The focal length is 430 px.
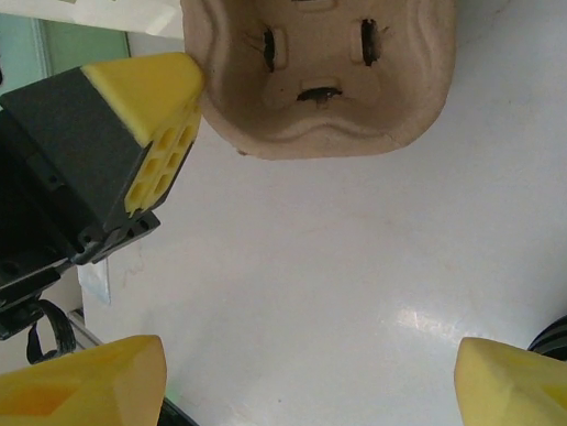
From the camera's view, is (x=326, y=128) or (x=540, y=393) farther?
(x=326, y=128)

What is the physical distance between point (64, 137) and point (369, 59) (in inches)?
4.80

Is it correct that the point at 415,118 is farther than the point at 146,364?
Yes

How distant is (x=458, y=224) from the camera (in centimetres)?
23.5

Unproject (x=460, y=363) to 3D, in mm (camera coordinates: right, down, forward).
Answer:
(38, 32, 91)

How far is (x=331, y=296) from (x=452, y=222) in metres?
0.11

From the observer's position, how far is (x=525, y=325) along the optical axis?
21.8cm

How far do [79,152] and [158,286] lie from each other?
0.36m

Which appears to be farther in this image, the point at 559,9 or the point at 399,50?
the point at 559,9

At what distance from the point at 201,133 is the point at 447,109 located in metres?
0.23

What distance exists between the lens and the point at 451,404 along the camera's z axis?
10.08 inches

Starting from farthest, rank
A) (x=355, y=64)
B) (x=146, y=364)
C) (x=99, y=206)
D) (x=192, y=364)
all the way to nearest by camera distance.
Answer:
1. (x=192, y=364)
2. (x=355, y=64)
3. (x=99, y=206)
4. (x=146, y=364)

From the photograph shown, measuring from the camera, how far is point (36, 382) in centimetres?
7.4

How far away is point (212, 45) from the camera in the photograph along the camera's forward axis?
0.546 ft

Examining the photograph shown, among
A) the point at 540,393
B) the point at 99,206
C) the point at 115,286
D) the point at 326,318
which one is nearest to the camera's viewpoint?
the point at 540,393

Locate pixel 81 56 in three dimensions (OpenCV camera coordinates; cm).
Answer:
(-19.7, -15.3, 42.5)

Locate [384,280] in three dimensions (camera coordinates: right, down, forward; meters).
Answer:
(0.065, 0.043, 0.277)

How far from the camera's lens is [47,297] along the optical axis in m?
0.71

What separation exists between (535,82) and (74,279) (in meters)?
0.73

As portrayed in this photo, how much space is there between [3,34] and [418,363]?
0.52m

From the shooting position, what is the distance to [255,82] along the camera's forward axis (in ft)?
0.60

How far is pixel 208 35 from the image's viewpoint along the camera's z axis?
165 mm

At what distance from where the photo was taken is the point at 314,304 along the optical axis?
0.32m
